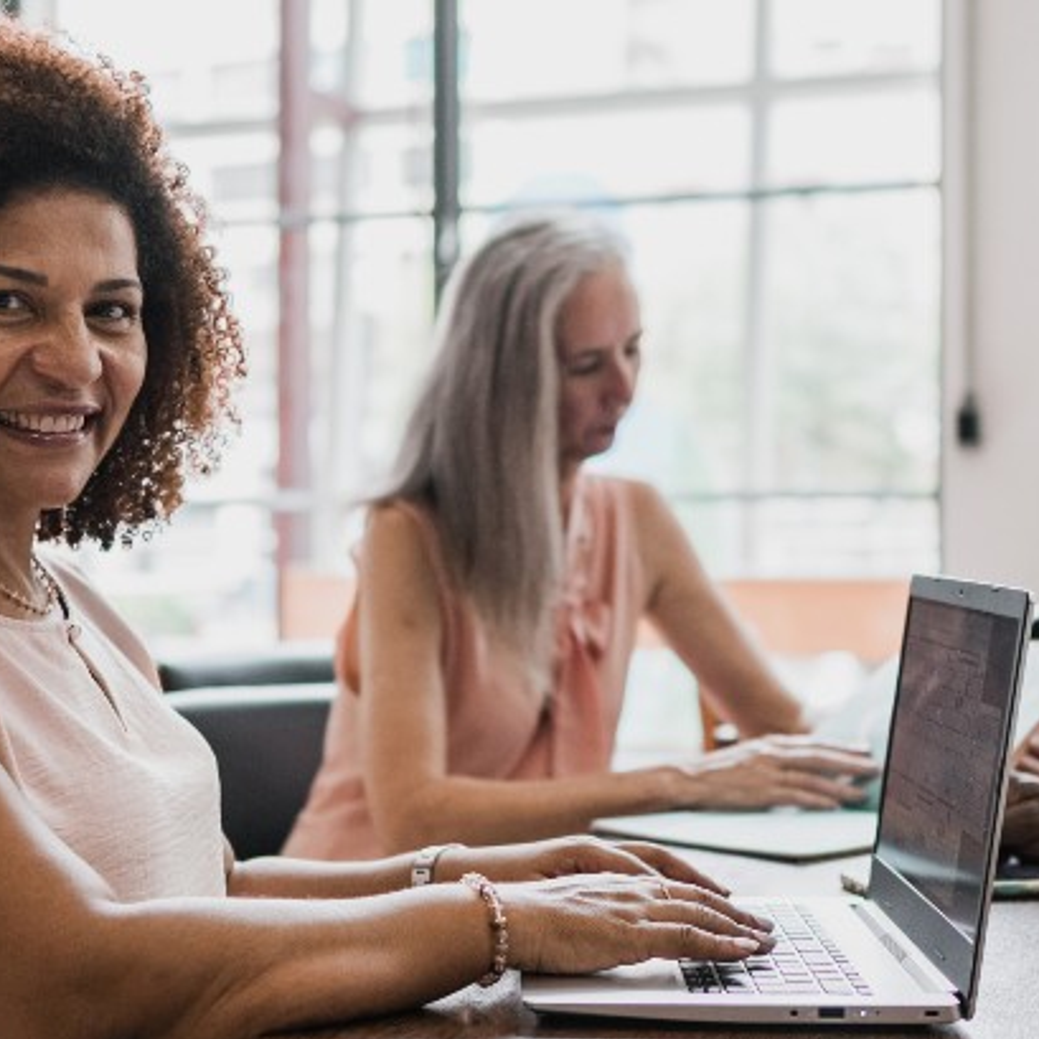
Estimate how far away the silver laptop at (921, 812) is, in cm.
119.5
